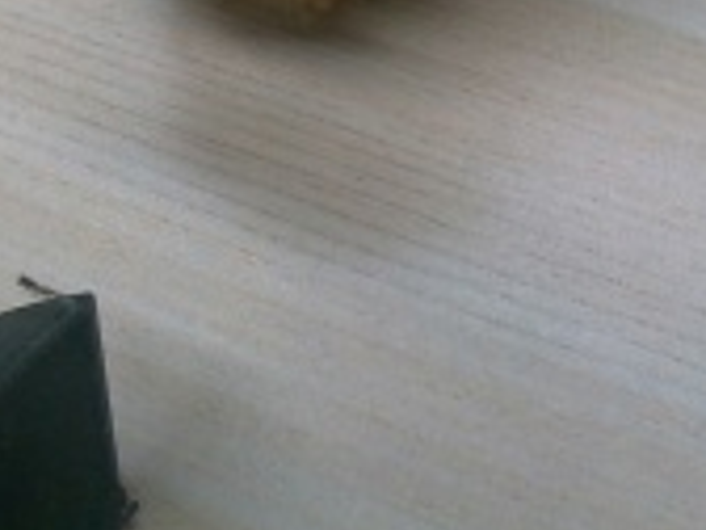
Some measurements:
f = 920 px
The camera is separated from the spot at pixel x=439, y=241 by 11.3 cm.
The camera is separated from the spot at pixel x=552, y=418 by 10.1 cm.
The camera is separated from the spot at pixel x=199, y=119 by 12.5 cm.
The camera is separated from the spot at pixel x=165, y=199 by 12.0 cm.
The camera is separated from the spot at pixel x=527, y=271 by 11.0 cm.
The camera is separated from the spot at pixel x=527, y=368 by 10.4 cm.
